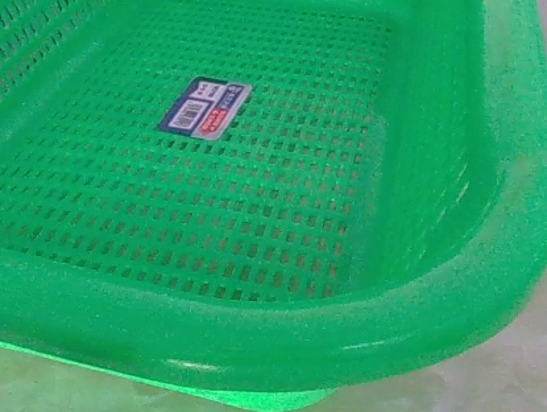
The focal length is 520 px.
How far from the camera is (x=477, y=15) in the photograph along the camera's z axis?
0.545 feet

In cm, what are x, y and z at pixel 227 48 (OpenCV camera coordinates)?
(-2.9, -9.7, 33.1)

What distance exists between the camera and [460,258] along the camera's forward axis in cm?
9.2

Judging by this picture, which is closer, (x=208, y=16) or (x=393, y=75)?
(x=393, y=75)

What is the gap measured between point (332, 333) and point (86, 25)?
29.9 centimetres

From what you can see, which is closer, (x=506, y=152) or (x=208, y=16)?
(x=506, y=152)

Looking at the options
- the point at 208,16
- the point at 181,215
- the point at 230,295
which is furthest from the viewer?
the point at 208,16

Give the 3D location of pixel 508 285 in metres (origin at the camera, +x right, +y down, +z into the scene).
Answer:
(0.040, 0.014, 0.087)

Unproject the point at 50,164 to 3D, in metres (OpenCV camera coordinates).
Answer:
(-0.108, -0.020, 0.254)

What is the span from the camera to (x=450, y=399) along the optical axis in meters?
0.169

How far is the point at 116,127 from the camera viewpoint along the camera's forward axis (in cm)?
27.5

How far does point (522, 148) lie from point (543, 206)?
18 millimetres

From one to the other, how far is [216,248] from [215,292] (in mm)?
22

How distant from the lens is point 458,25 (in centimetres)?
19.1

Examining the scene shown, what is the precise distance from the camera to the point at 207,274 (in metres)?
0.204

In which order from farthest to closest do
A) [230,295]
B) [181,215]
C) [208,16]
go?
1. [208,16]
2. [181,215]
3. [230,295]

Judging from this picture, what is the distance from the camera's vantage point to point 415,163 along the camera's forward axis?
0.199 meters

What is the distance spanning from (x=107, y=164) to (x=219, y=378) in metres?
0.192

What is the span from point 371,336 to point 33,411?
0.139 m

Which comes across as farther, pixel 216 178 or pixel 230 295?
pixel 216 178

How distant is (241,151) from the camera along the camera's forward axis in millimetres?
258

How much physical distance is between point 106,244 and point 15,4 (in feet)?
0.467

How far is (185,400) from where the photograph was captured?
6.72 inches
